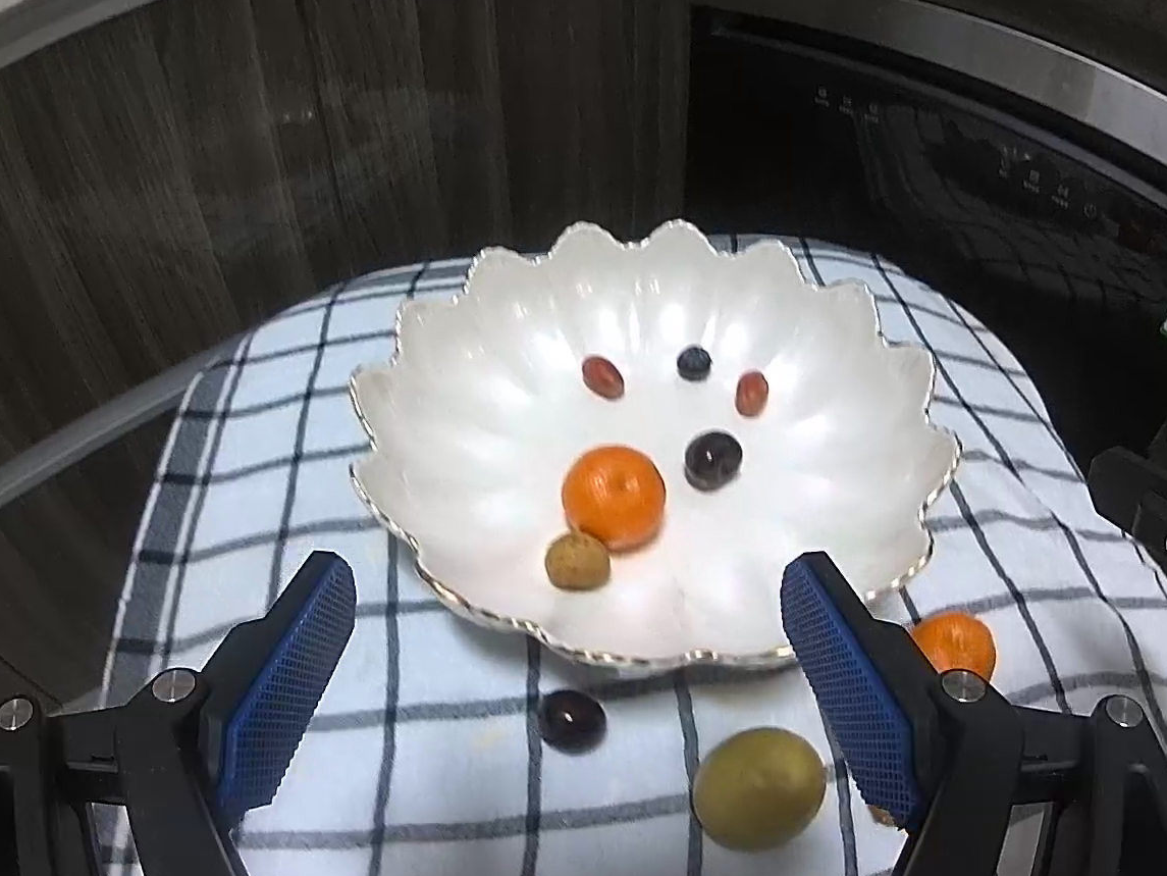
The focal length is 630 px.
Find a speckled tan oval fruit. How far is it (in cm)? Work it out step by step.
Pixel: (577, 560)
Opposite edges: (544, 560), (609, 560)
Apparent size = 609 - 544 = 65 px
Actual size ≈ 2.8 cm
Distance from the camera = focal length · actual size / apparent size = 630 · 2.8 / 65 = 27.1 cm
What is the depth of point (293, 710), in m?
0.081
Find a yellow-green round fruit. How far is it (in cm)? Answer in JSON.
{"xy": [758, 790], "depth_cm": 16.9}
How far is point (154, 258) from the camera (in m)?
0.423
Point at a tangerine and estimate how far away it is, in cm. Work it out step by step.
Pixel: (612, 486)
Opposite edges: (569, 470), (662, 519)
Apparent size = √((662 - 569)² + (519 - 470)²) = 105 px
Actual size ≈ 4.7 cm
Distance from the camera = focal length · actual size / apparent size = 630 · 4.7 / 105 = 28.2 cm
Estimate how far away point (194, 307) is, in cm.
47.0
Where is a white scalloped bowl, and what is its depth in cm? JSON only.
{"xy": [481, 412], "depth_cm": 34.4}
